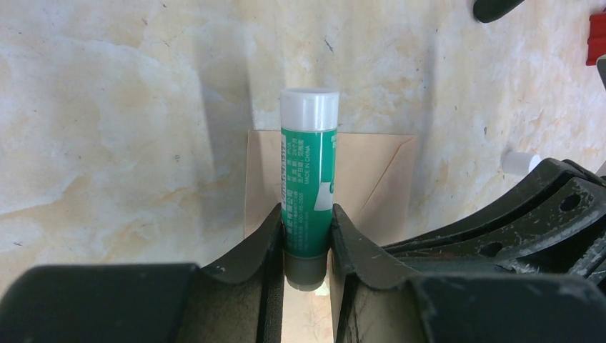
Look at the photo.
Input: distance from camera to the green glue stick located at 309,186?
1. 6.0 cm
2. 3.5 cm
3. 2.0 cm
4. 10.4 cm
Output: 4
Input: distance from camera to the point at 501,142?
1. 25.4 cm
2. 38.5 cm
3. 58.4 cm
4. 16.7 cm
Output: 1
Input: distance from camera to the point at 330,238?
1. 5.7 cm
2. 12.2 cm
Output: 2
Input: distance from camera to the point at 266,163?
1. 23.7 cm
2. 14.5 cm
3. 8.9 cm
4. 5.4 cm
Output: 2
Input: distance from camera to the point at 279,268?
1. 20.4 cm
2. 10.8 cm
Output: 2
